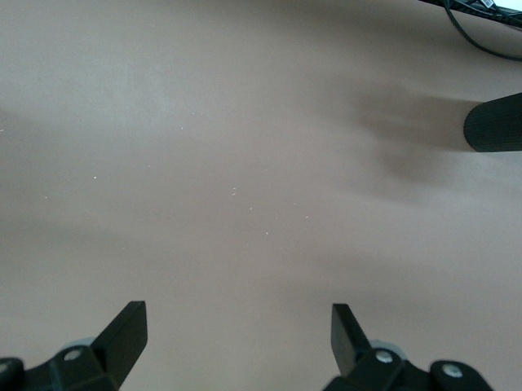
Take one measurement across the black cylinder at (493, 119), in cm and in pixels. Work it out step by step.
Physical span ≈ 8.8 cm
Endpoints: (493, 100), (493, 151)
Span in the image = 151 - 100 = 51 px
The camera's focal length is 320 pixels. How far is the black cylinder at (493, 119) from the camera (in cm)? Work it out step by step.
Depth = focal length * physical span / span in the image = 320 * 8.8 / 51 = 55.2 cm
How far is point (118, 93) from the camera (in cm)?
58.0
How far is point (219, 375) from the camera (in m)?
0.652
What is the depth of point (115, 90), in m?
0.580
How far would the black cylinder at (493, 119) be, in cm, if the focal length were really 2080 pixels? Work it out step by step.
Depth = focal length * physical span / span in the image = 2080 * 8.8 / 51 = 358.9 cm
